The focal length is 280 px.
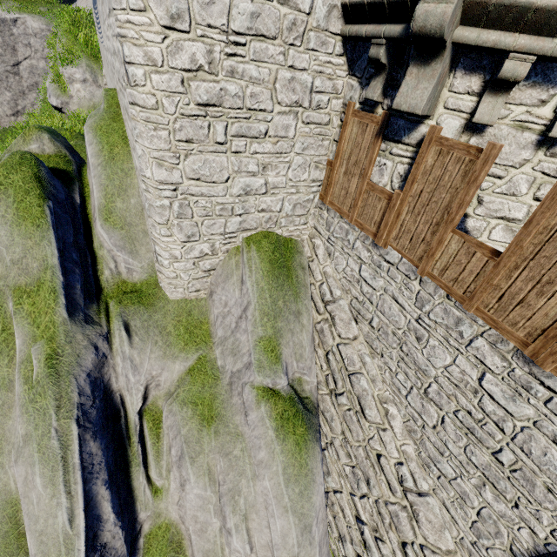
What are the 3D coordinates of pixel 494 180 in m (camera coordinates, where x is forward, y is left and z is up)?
(4.75, -3.69, 1.67)

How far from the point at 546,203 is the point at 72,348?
320 inches

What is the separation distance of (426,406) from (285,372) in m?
2.96

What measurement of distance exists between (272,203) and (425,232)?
3435 millimetres

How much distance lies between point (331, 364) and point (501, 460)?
3823mm

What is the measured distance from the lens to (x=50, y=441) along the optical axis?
5.13 metres

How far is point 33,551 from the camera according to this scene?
510 centimetres

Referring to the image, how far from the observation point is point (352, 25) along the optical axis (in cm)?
490

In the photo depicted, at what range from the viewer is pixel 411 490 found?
239 inches

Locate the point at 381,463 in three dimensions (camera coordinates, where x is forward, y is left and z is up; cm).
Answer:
(654, -242, -434)

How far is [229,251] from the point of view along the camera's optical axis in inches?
276

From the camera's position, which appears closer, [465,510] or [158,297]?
[465,510]

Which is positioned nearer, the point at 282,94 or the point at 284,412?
the point at 282,94

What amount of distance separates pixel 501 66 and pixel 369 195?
2.57 meters

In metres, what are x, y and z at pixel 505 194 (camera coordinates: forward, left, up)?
(4.81, -3.92, 1.45)

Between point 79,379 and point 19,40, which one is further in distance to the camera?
point 19,40

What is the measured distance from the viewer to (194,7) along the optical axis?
160 inches

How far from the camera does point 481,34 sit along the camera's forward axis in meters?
3.61

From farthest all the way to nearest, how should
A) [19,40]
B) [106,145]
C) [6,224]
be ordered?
[19,40]
[106,145]
[6,224]

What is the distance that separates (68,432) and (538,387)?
784 centimetres

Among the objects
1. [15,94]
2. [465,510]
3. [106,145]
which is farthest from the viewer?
[15,94]

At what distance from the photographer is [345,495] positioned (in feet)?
25.7

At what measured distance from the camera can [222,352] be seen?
6.93m
